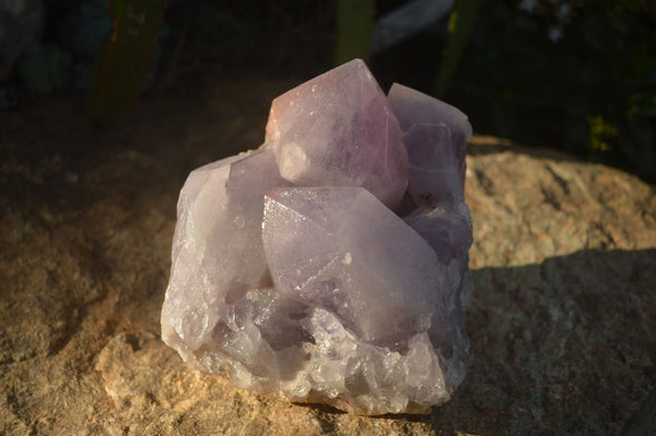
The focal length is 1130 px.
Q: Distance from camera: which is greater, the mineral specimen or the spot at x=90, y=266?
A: the spot at x=90, y=266
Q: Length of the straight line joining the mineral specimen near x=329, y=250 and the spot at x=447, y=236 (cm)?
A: ~5.1 cm
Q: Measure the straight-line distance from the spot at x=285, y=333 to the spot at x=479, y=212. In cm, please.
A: ~17.0 cm
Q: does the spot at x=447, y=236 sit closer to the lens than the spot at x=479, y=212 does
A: yes
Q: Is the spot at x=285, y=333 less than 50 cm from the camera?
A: yes
